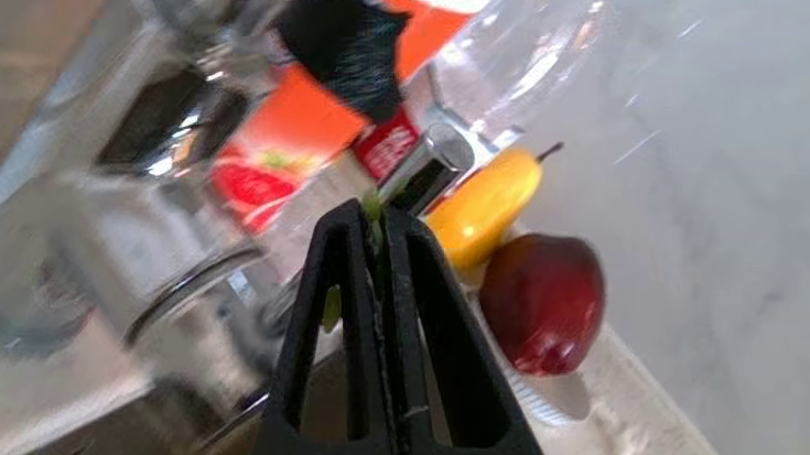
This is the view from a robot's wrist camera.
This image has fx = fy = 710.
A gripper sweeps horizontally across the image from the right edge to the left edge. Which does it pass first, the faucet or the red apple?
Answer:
The red apple
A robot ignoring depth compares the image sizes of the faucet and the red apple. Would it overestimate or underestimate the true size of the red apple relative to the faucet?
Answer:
Underestimate
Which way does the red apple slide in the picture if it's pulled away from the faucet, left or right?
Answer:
Right
